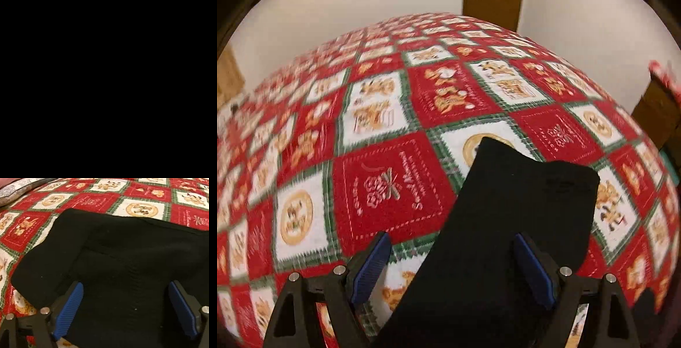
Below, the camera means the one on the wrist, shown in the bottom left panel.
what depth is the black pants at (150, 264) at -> 113 millimetres.
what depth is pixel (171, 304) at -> 94 millimetres.
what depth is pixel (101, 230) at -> 139 millimetres.
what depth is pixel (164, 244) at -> 121 millimetres.
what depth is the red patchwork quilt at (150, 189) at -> 254 millimetres.
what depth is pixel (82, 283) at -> 116 millimetres.
